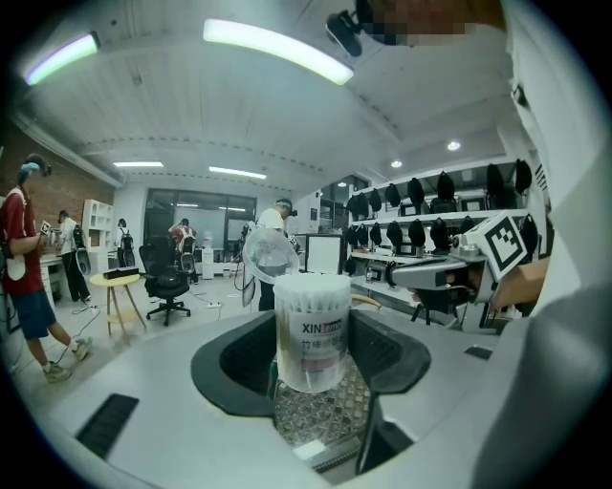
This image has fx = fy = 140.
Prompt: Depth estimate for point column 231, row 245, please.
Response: The camera is 4.31 m from point column 231, row 245.

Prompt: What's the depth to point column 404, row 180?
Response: Approximately 1.33 m.

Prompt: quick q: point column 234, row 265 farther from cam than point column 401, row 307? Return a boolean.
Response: true

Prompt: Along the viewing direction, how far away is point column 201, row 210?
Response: It's roughly 3.81 m from the lens.

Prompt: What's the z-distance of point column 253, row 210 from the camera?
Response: The camera is 4.66 m from point column 253, row 210.

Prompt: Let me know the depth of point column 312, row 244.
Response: Depth: 1.59 m.

